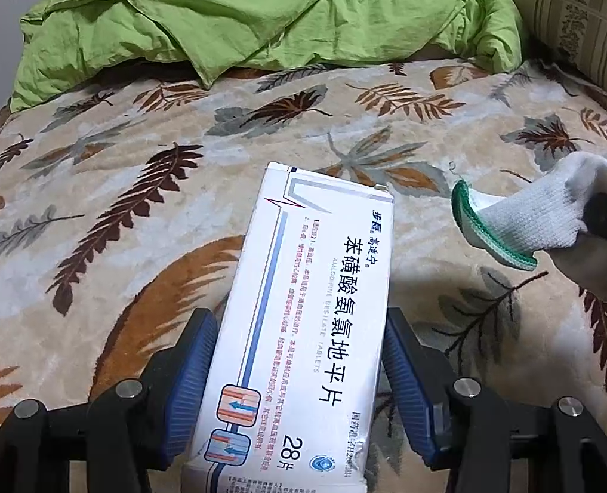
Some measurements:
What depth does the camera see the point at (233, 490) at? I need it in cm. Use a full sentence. The point at (233, 490) is at a depth of 8.2 cm.
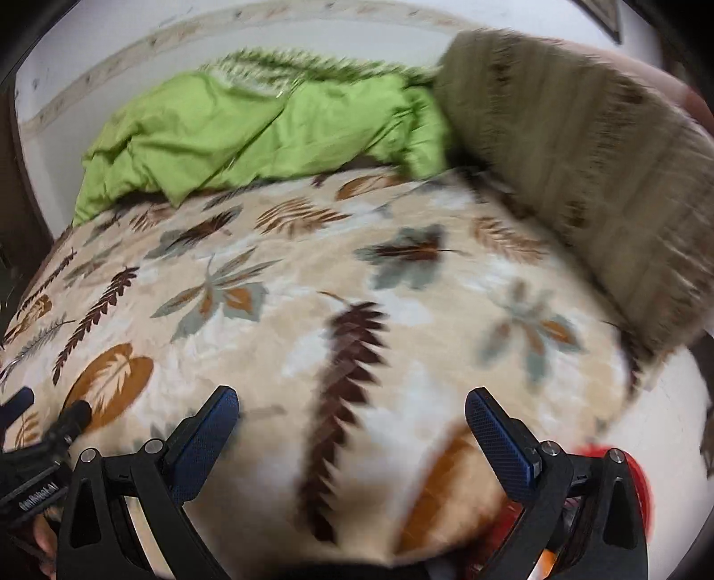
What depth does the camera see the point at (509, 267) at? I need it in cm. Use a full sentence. The point at (509, 267) is at a depth of 33.6 cm.
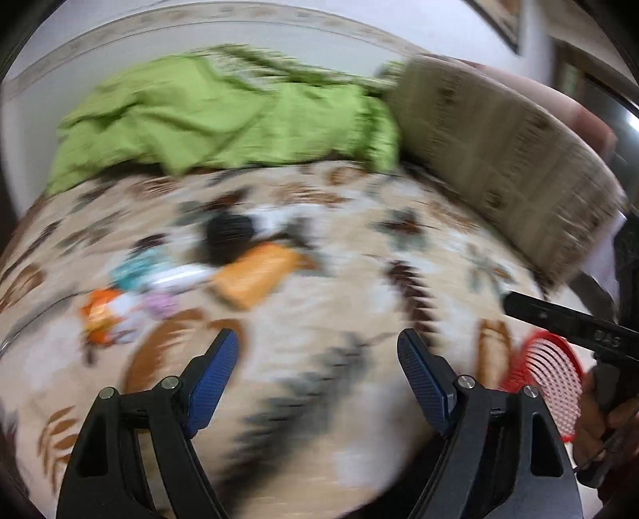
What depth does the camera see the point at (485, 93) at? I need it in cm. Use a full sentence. The point at (485, 93) is at a depth of 40.0 cm.
